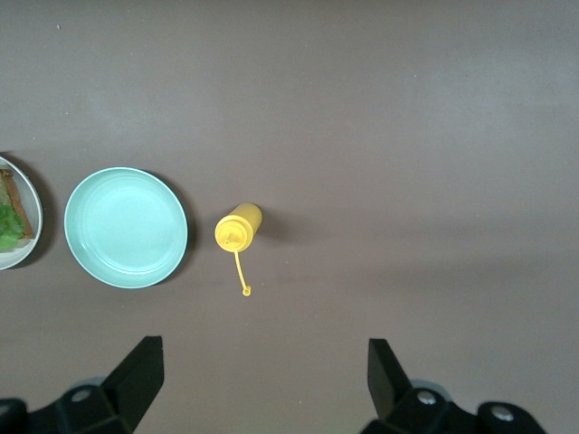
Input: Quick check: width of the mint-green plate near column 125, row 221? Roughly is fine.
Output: That'd be about 20 centimeters.
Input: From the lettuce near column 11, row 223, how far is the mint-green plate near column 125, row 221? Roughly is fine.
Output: It's about 18 centimeters.
